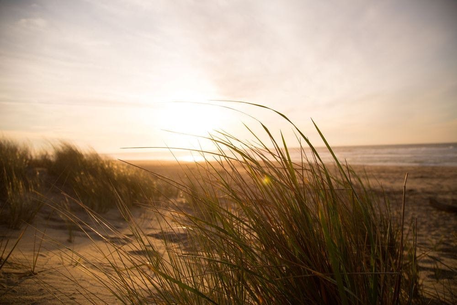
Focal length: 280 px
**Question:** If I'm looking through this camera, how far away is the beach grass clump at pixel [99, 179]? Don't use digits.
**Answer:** thirteen feet

